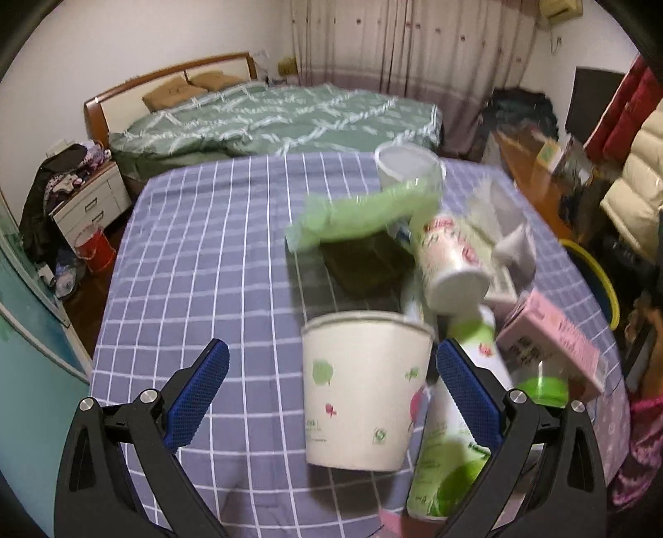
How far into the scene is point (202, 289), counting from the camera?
The photo places point (202, 289) at a depth of 8.7 inches.
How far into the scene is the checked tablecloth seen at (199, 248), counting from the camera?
The photo places the checked tablecloth seen at (199, 248) at a depth of 10.0 inches.
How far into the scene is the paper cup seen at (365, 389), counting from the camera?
The photo places the paper cup seen at (365, 389) at a depth of 4.6 inches.
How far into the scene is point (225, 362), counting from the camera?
The photo places point (225, 362) at a depth of 4.0 inches.
